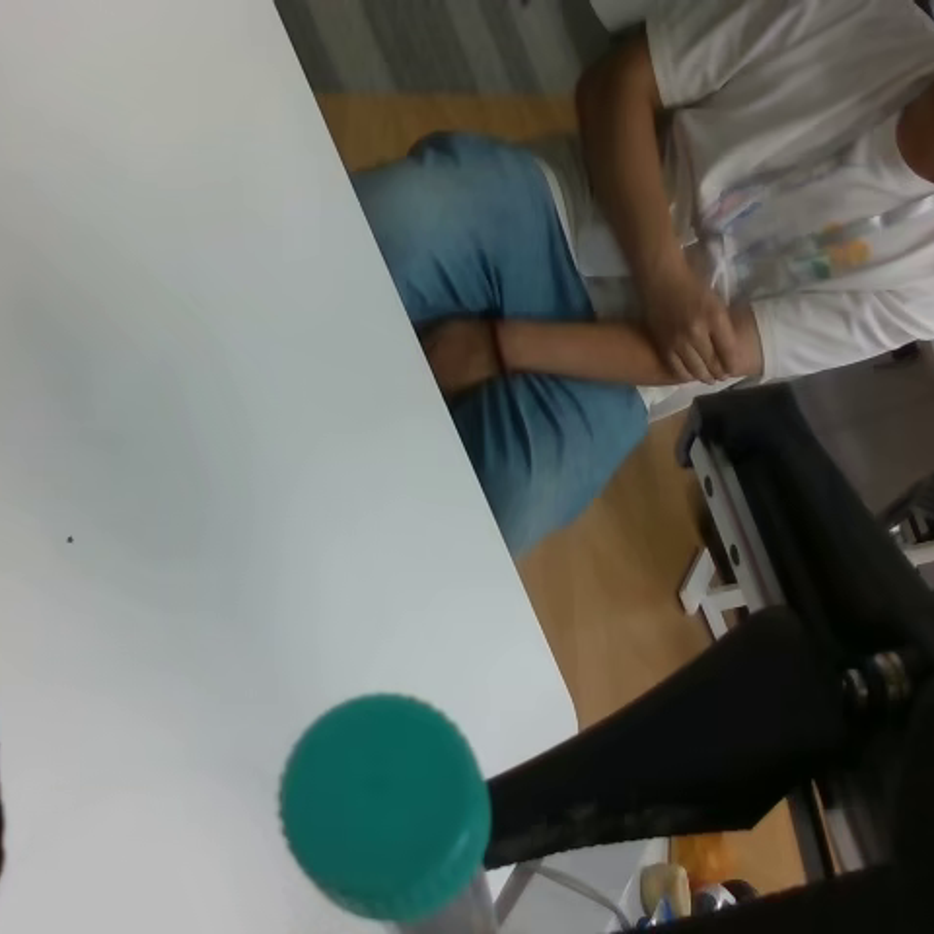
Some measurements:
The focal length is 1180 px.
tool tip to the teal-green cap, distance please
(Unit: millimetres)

15 millimeters

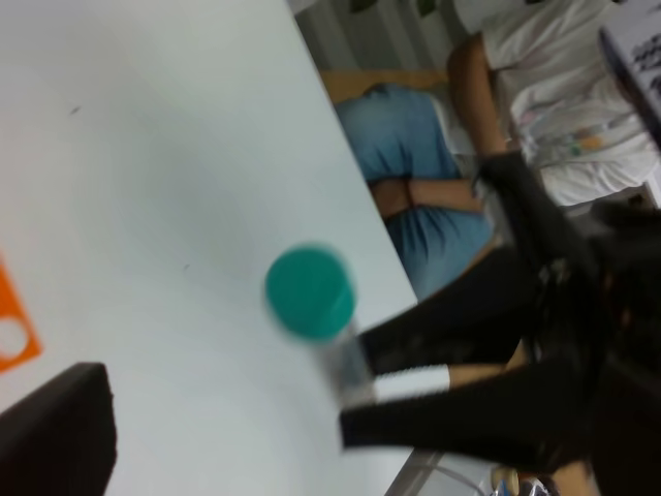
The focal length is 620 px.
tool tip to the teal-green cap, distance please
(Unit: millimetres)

25 millimeters

